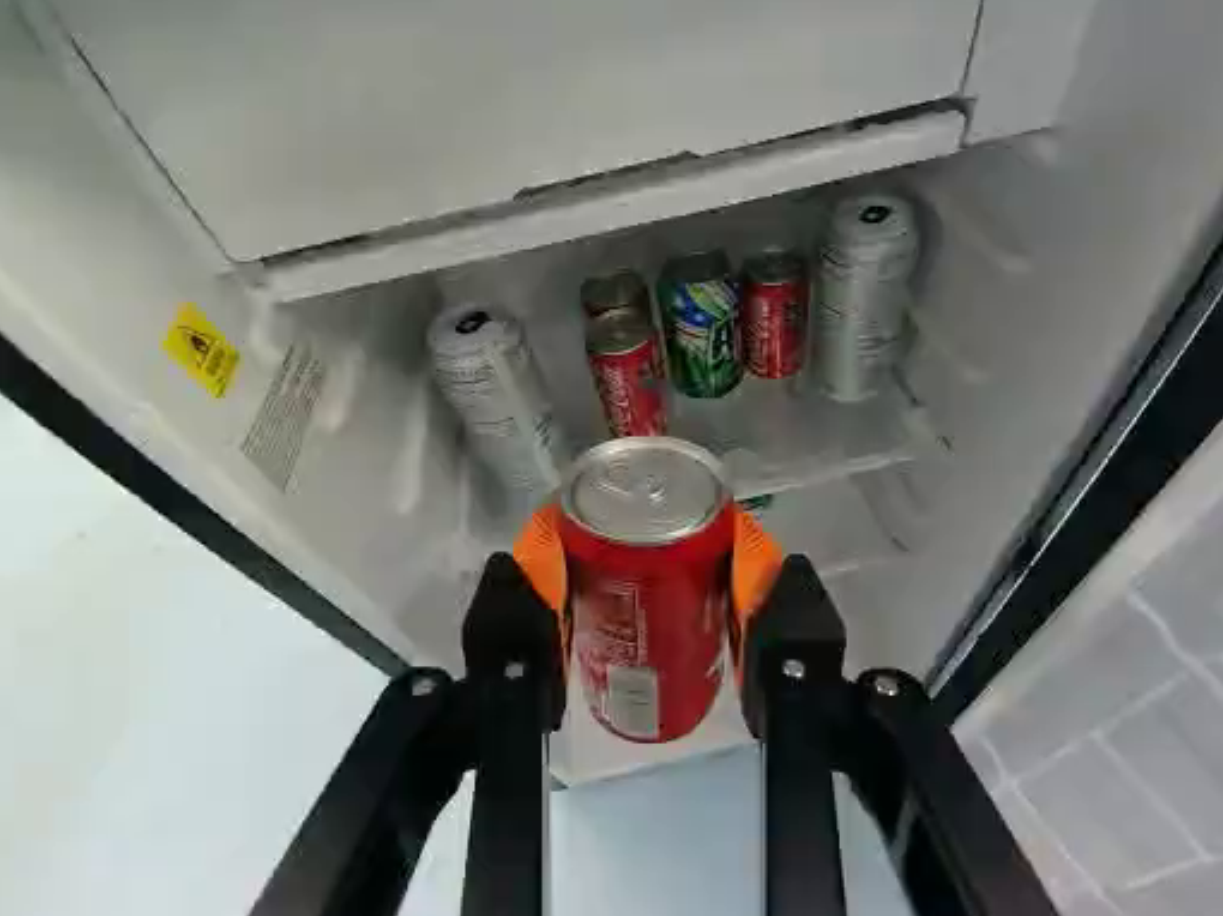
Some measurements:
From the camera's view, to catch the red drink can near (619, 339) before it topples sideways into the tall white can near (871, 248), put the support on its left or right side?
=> Right
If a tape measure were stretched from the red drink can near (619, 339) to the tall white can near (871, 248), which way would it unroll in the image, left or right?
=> Right
